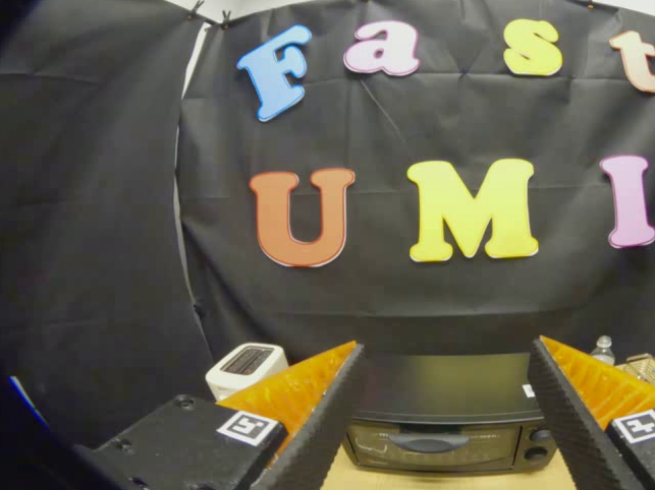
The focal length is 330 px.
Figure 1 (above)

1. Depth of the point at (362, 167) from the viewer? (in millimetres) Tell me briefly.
Somewhere near 892 mm.
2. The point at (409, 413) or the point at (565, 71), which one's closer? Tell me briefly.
The point at (409, 413), I think.
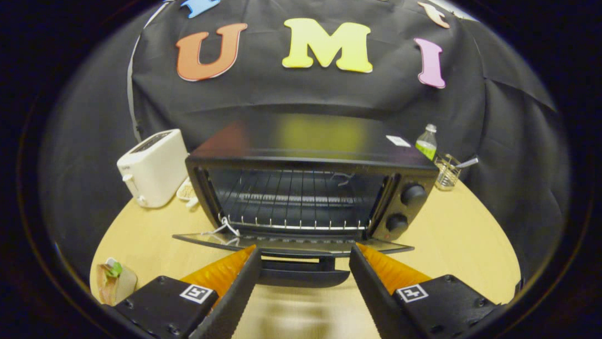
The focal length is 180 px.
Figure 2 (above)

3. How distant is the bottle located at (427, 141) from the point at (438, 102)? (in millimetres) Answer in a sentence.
My estimate is 469 mm.
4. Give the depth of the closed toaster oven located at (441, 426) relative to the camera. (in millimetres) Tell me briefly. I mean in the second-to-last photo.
394 mm from the camera.
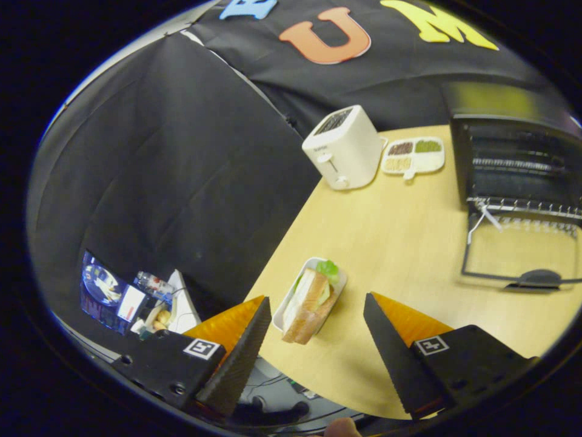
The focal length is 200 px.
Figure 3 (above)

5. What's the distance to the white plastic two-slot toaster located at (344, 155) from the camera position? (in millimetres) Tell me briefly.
About 434 mm.
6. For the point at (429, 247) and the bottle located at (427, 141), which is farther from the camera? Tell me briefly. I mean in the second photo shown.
The bottle located at (427, 141).
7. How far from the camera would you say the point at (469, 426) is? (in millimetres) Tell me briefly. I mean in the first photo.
Somewhere near 379 mm.
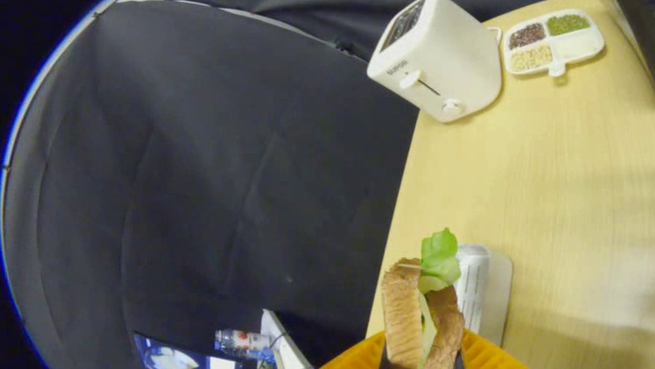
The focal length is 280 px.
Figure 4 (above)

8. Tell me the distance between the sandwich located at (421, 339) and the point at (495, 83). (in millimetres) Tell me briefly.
Straight line: 443 mm.
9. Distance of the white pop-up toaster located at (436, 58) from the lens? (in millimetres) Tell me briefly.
Depth: 343 mm.
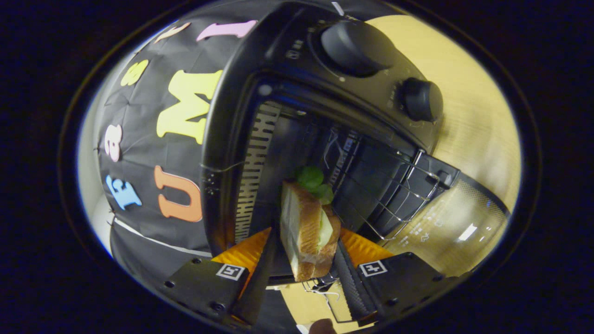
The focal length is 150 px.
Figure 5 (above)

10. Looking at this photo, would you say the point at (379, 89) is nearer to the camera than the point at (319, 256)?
yes
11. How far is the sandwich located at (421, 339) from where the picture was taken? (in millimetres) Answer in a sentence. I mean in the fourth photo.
It's roughly 94 mm from the lens.
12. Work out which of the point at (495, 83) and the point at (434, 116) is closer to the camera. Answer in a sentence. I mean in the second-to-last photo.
The closer one is the point at (495, 83).
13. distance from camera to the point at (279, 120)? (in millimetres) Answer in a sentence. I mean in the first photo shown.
The camera is 968 mm from the point at (279, 120).
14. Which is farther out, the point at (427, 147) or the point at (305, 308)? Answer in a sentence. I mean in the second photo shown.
My answer is the point at (427, 147).
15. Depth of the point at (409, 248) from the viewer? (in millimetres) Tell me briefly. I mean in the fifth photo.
Close to 121 mm.
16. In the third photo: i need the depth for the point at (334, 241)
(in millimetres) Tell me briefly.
Estimated at 452 mm.
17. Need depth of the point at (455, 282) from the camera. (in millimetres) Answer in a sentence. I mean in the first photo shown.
I'd say 818 mm.
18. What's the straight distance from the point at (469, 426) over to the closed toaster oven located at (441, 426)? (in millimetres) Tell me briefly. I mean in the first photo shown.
40 mm
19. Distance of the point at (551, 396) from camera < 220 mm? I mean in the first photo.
yes
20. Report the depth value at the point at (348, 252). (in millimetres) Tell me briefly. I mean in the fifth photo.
84 mm from the camera.
